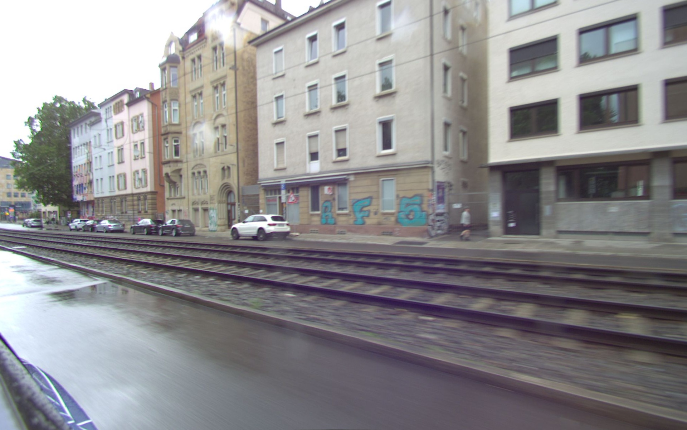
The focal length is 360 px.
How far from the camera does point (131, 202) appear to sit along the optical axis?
146ft

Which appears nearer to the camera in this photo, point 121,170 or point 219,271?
point 219,271

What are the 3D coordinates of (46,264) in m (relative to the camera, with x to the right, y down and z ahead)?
(-10.57, 1.78, 12.93)

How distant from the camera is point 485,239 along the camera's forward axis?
1891 centimetres

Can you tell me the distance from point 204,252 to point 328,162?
11449mm

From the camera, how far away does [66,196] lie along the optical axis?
69.9 metres

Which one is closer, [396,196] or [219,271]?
[219,271]

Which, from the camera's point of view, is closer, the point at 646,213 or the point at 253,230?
the point at 646,213

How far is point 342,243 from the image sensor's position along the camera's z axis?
20474 mm

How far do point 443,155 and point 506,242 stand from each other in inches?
250

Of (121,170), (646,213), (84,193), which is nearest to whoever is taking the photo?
(646,213)

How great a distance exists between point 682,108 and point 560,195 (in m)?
7.47

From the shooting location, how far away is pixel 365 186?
2200 centimetres

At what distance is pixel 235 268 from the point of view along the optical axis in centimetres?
1047

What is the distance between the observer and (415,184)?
19831 millimetres

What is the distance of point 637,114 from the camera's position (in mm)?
15342

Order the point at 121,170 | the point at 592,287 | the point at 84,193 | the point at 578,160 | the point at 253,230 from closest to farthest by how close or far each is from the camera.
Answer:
the point at 592,287
the point at 578,160
the point at 253,230
the point at 121,170
the point at 84,193

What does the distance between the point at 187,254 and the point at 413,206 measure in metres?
11.8

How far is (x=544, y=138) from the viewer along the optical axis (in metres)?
17.5

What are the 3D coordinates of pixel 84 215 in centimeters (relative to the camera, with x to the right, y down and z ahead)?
(-4538, 33, 6391)

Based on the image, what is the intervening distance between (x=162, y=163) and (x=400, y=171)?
109ft

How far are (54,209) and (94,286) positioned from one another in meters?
79.5

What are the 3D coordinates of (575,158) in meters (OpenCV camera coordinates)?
(11.05, -2.51, 16.65)
